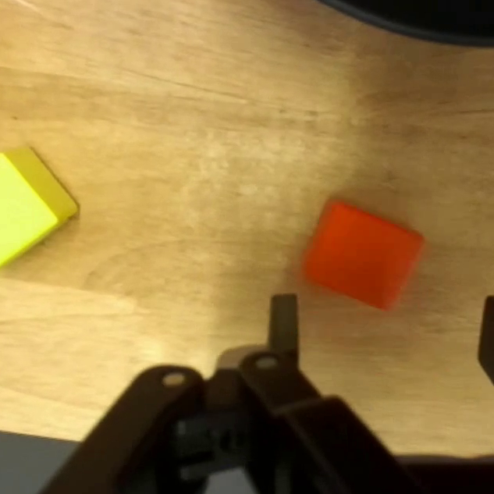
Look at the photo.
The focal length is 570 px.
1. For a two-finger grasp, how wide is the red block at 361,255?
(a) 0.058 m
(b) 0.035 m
(b)
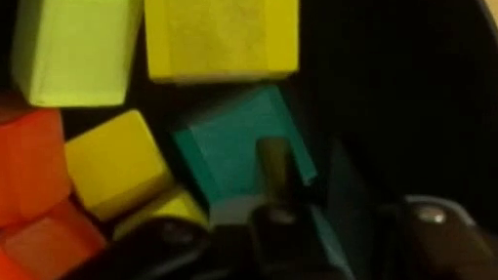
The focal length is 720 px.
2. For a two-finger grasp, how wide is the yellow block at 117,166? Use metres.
0.027 m
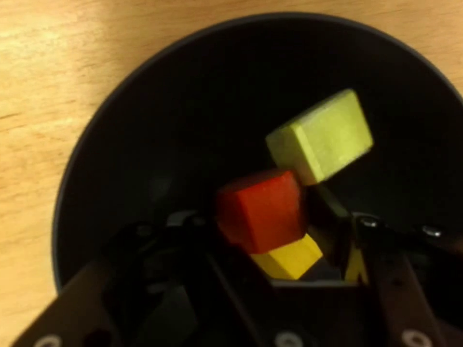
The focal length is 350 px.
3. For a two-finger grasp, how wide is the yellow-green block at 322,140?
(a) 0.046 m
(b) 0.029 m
(b)
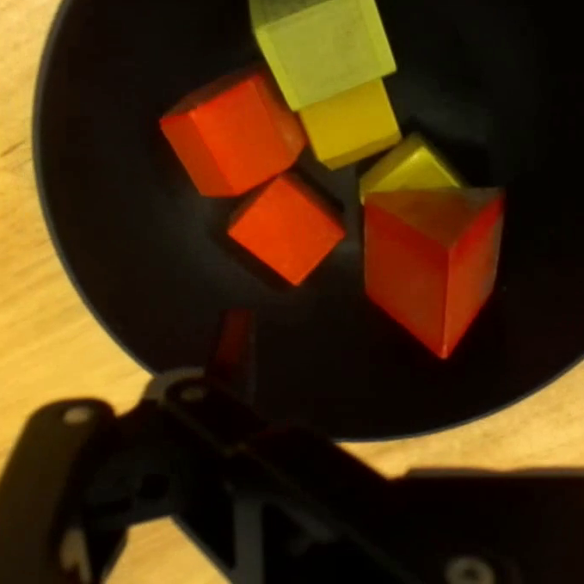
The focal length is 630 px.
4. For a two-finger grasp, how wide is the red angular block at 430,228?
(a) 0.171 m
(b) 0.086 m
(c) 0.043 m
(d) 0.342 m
(c)
